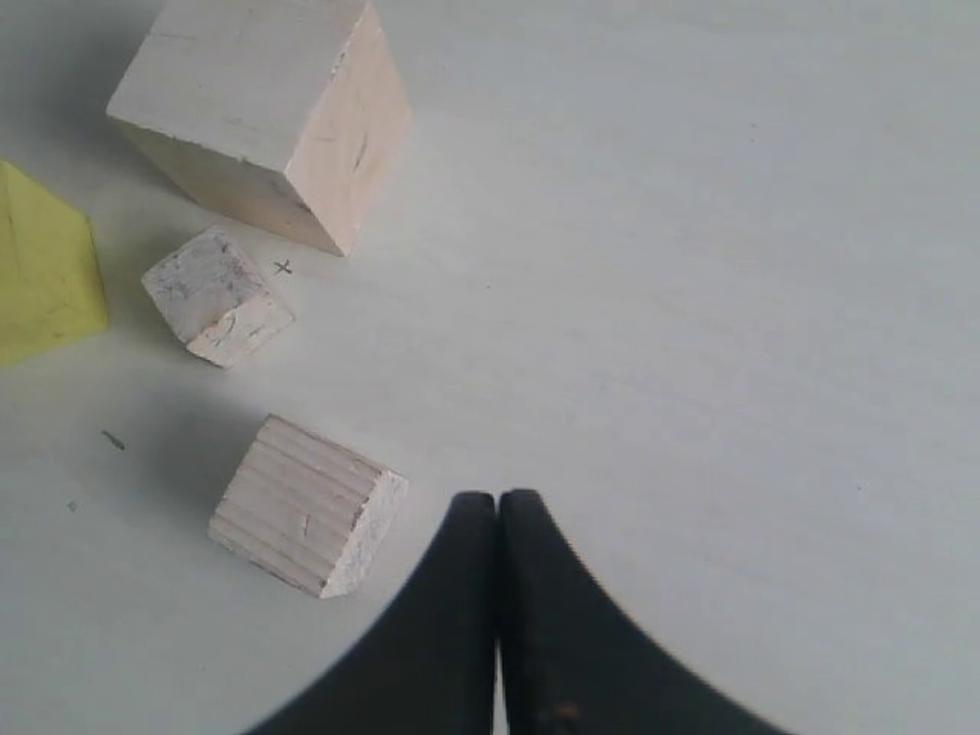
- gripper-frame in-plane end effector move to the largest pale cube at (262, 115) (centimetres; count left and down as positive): (8.2, -5.3)
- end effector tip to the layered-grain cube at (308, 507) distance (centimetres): 16.7
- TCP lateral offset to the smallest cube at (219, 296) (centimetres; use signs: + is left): 10.8
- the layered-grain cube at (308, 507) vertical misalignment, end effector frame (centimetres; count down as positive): 7.8
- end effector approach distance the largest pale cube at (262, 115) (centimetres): 19.1
